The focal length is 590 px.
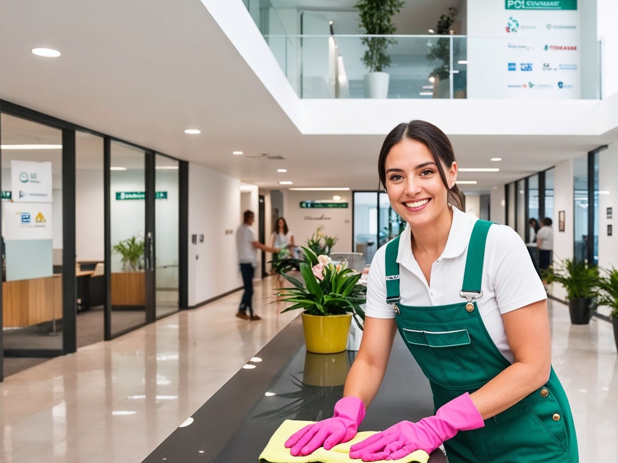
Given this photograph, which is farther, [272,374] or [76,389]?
[76,389]

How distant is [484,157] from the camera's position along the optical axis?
1032 centimetres

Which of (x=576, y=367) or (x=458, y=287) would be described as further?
(x=576, y=367)

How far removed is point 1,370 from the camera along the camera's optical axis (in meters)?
5.72

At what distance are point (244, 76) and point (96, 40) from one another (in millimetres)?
1312

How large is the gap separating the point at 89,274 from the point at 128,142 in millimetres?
2010

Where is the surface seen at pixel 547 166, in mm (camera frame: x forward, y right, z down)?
(11896, 4994, -1362)

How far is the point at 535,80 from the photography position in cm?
818

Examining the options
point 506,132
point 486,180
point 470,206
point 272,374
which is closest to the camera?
point 272,374

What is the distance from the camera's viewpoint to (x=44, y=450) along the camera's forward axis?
3876 mm

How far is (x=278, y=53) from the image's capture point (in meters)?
6.92

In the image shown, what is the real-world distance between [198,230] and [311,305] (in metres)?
9.11

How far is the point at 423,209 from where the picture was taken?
1306 mm

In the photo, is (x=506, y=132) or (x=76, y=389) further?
(x=506, y=132)

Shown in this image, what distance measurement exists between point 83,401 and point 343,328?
3.47m

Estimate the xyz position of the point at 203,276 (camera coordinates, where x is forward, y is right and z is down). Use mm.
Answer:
(11442, -1965, 852)

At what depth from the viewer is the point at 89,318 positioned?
9.67 metres

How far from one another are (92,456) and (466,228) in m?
3.22

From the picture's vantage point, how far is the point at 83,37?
390cm

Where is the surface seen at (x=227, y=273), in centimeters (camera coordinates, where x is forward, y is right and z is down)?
(1313, -176, 92)

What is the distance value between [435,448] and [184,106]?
5.38 meters

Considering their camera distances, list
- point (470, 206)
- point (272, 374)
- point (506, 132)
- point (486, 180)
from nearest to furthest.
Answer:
1. point (272, 374)
2. point (506, 132)
3. point (486, 180)
4. point (470, 206)

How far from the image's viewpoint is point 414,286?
1.39 m
